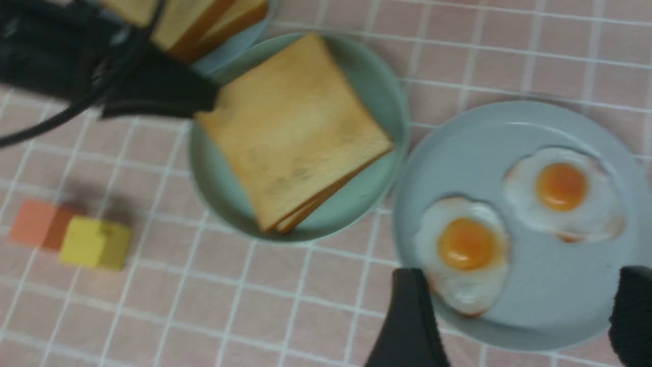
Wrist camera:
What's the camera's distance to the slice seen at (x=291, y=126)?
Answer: Close to 35.8 cm.
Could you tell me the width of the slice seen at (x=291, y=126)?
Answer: Something like 11.1 cm.
